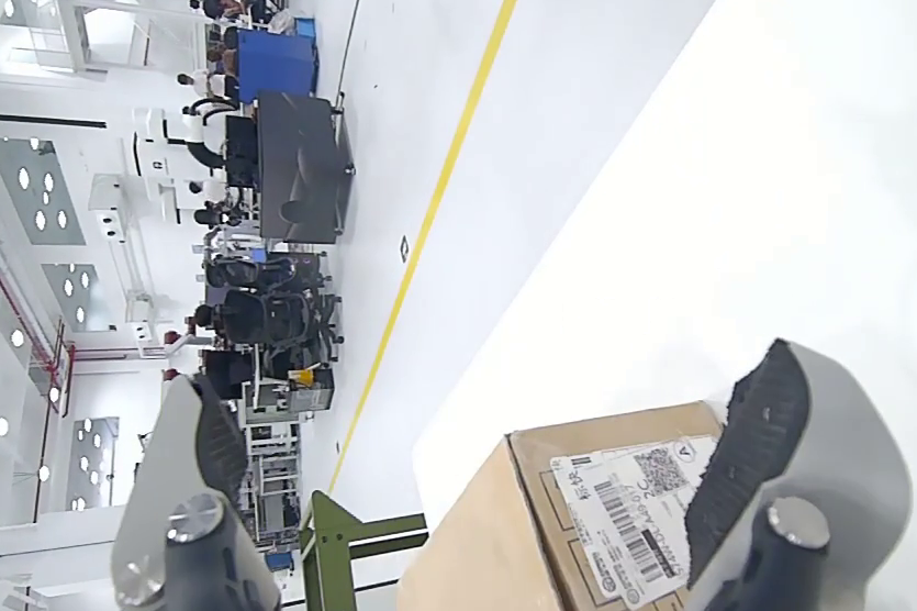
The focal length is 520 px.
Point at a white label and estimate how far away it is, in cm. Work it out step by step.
Position in the image: (628, 496)
Opposite edges: (632, 446), (655, 599)
Size in the image = sqrt((655 - 632)^2 + (599 - 446)^2) = 155 px
True size ≈ 8.3 cm
Distance = focal length * true size / size in the image = 520 * 8.3 / 155 = 27.8 cm
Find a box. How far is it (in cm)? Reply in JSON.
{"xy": [550, 568], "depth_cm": 26.8}
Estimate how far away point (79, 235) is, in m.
6.402
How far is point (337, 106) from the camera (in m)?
3.969
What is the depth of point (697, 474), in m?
0.313
